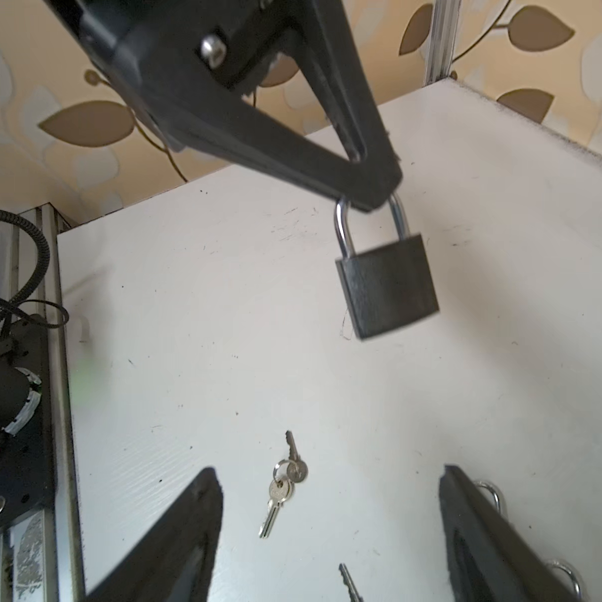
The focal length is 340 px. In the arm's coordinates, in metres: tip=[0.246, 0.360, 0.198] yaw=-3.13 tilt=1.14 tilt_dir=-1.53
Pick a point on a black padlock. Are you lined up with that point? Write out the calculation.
Black padlock: pixel (386, 289)
Where the gripper would land, going straight down: (342, 542)
Gap right in the image ≈ 0.022 m
Gap up in the image ≈ 0.054 m
Image right, in the arm's axes = (cos(yaw), sin(yaw)) = (cos(-3.13), sin(-3.13)) = (-1.000, -0.012)
Image up, in the arm's axes = (-sin(yaw), cos(yaw)) = (0.012, -1.000)
Move = gap right × image right + gap up × image up = 0.022 × (-1.000, -0.012) + 0.054 × (0.012, -1.000) = (-0.021, -0.054) m
Goal = tip + move = (0.246, 0.360) + (-0.021, -0.054) = (0.225, 0.306) m
Distance to move = √((-0.021)² + (-0.054)²) = 0.058 m
Lined up (within 0.02 m)? 0.058 ≥ 0.02, so no
